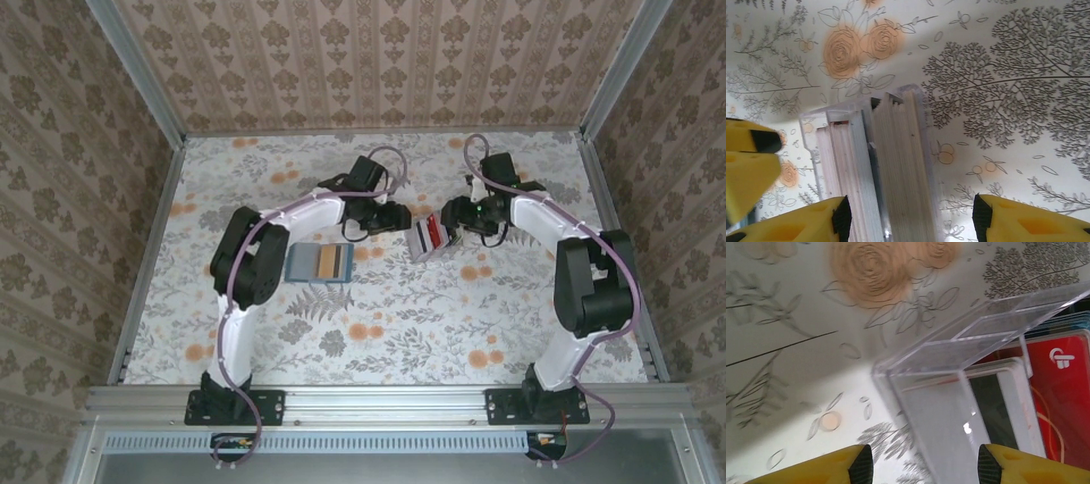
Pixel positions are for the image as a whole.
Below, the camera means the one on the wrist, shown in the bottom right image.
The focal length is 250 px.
Current distance from fingertips to the credit cards near [1064, 395] in cm?
=> roughly 7.2 centimeters
